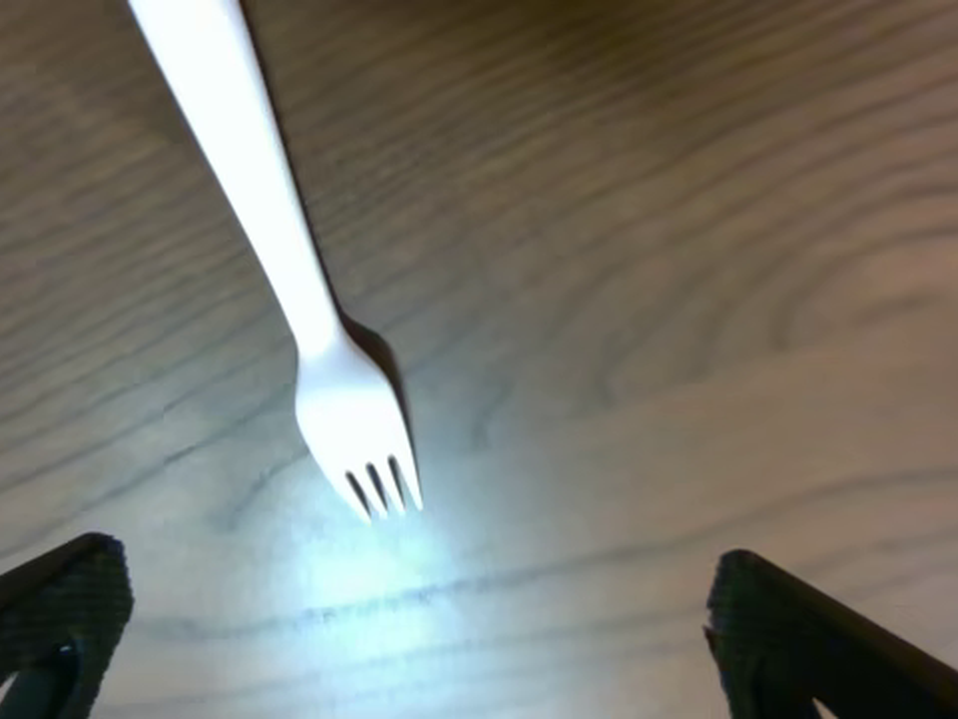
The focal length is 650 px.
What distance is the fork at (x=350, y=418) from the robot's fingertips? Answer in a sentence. From the fingertips, the distance to the fork at (x=350, y=418) comes to 8.0 centimeters.
